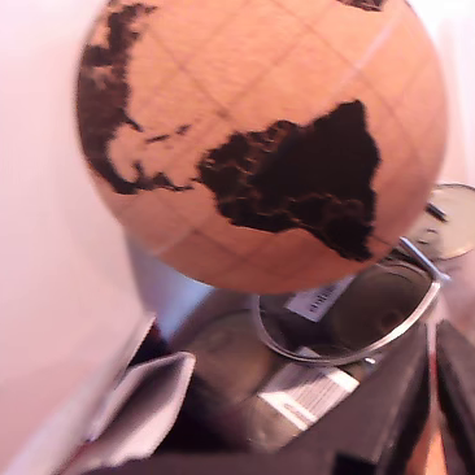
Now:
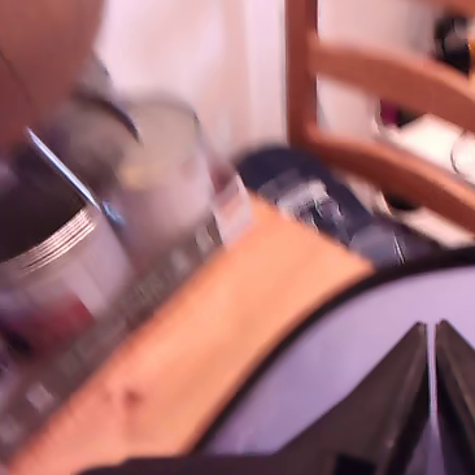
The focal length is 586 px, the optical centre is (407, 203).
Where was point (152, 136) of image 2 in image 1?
[452, 216]
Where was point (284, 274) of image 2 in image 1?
out of view
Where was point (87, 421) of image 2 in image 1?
hidden
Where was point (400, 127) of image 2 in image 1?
out of view
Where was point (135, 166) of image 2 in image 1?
[449, 241]
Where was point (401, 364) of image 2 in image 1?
on the gripper
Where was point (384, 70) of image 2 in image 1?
out of view
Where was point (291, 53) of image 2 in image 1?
out of view
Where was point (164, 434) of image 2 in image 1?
out of view
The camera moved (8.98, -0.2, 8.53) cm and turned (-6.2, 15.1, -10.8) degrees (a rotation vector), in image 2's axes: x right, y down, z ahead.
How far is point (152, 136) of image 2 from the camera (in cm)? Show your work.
Match in image 1: (452, 216)
Lens distortion: small
Corrected for the turn = (452, 216) rotated by (6.2, -15.1, 10.8) degrees = (300, 146)
Parallax in x = 300 - 152 = 148 px
Pixels from centre = 300 - 407 = -107 px
Depth = (focal length × move right - pixels from centre × move ahead) / parallax = (586 × 8.98 - (-107) × 8.53) / 148 = (5262.28 - (-912.71)) / 148 = 6174.99 / 148 = 41.7 cm
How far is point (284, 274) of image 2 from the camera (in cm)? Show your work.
Match in image 1: out of view, so can't triangulate
Depth ≈ 47.5 cm
